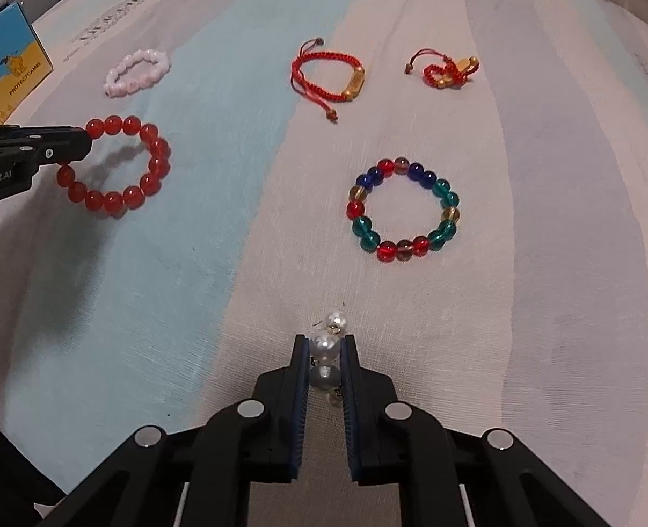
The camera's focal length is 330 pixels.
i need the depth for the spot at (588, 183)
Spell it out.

One hundred ninety-eight millimetres

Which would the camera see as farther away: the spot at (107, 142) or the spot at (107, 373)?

The spot at (107, 142)

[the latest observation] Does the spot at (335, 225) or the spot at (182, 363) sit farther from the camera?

The spot at (335, 225)

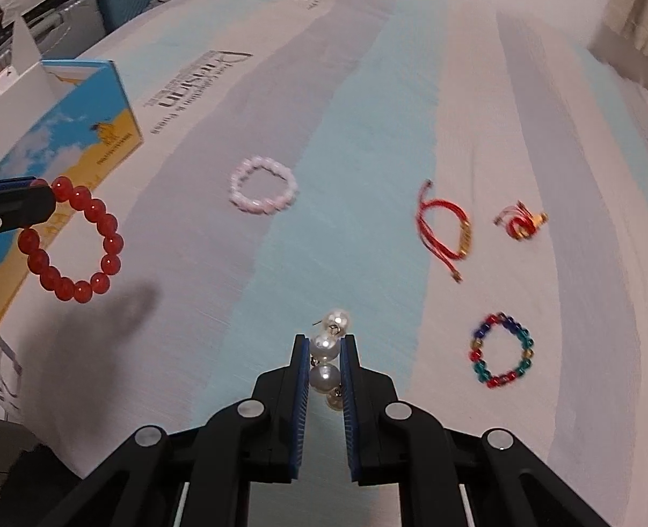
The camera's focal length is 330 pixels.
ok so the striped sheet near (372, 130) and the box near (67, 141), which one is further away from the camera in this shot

The striped sheet

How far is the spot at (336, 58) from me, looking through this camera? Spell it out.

Four hundred eighty-eight millimetres

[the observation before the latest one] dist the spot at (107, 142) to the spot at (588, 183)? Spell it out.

Three hundred seventy-nine millimetres

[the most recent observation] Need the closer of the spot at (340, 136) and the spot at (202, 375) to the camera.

The spot at (202, 375)

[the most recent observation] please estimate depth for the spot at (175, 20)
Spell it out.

Six hundred millimetres

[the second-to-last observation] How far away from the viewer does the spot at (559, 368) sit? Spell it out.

One hundred forty-six millimetres

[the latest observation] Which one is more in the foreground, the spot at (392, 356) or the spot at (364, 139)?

The spot at (392, 356)

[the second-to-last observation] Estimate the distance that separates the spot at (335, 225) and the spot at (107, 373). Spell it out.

One hundred forty-nine millimetres

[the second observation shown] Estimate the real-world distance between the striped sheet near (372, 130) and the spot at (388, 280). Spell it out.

Two hundred seven millimetres

